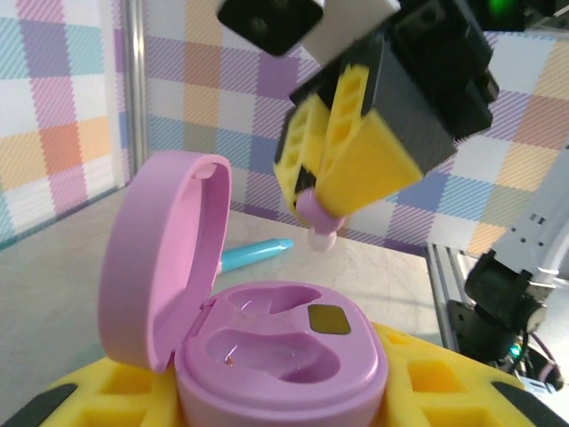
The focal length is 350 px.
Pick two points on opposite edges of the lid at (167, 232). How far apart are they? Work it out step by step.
Real size ≈ 3.7 cm
Edge pixels: (135, 365), (188, 152)
Size in the image = √((188 − 135)² + (365 − 152)²) = 219 px
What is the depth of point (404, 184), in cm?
13.4
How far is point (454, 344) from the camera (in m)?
0.502
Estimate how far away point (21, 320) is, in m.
0.446
